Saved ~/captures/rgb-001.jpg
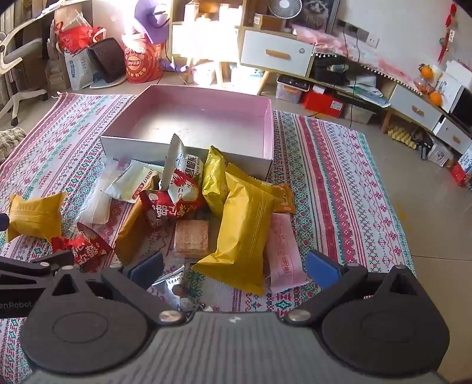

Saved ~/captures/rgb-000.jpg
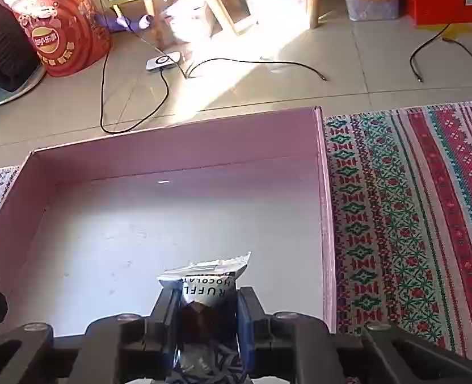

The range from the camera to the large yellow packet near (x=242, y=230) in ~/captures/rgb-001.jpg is 18.4 centimetres.
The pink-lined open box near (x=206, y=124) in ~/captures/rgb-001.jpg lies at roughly 37.9 centimetres from the camera.
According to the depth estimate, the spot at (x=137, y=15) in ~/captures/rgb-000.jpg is 111.8 centimetres from the camera.
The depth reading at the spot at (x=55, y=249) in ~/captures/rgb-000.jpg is 30.9 centimetres.
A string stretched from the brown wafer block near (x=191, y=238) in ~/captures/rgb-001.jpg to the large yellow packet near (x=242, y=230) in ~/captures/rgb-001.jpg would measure 5.9 centimetres.
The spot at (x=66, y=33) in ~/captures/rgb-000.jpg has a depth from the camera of 116.1 centimetres.
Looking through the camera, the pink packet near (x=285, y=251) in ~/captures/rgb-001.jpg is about 20.9 centimetres away.
